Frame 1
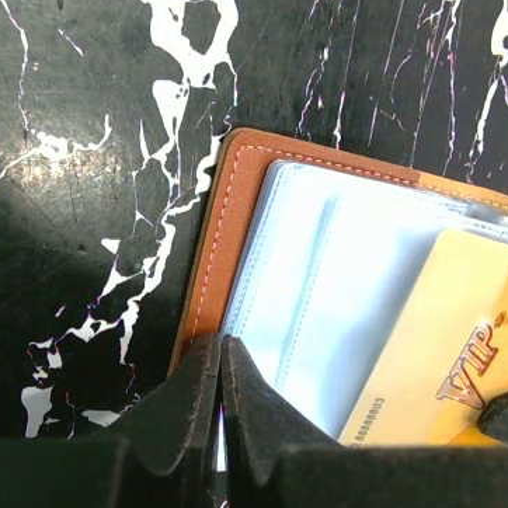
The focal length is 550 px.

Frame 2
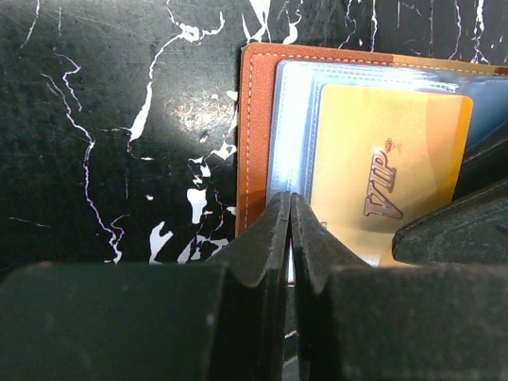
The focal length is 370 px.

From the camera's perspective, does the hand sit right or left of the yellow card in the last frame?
left
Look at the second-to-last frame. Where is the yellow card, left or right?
right
